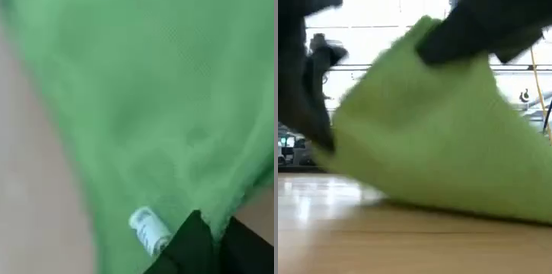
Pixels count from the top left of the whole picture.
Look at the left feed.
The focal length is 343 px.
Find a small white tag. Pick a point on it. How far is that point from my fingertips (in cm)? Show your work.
Where the fingertips would meet: at (211, 228), depth ≈ 11.0 cm
Small white tag: at (147, 230), depth ≈ 14.5 cm
Forward = object depth - fingertip depth = 14.5 - 11.0 = 3.5 cm
Right of the fingertips ≈ -2.4 cm
Down from the fingertips ≈ 0.7 cm
Straight-line distance = sqrt(forward^2 + right^2 + down^2) = sqrt(3.5^2 + (-2.4)^2 + 0.7^2) = 4.3 cm
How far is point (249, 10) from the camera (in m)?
0.15
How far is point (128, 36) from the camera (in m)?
0.18
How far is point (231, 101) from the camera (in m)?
0.15
